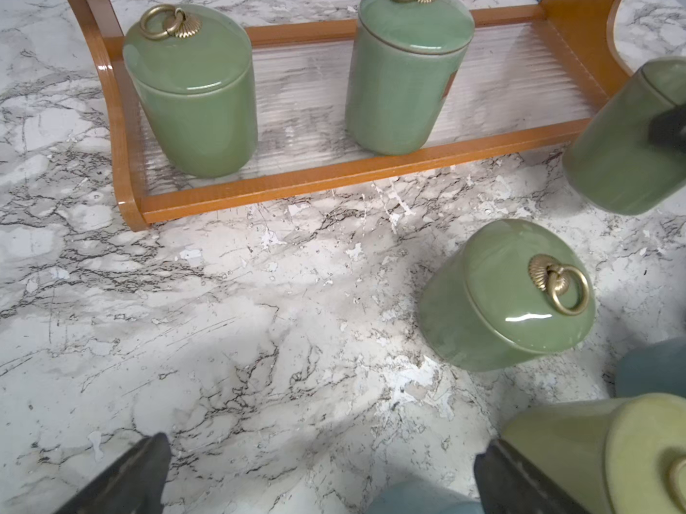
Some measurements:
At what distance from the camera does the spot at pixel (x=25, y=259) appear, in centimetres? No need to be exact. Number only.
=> 21
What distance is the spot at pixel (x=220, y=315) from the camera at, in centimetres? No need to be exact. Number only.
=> 22
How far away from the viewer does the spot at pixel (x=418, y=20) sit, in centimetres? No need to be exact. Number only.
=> 21
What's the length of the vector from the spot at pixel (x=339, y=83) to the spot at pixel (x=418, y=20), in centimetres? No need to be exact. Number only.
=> 14
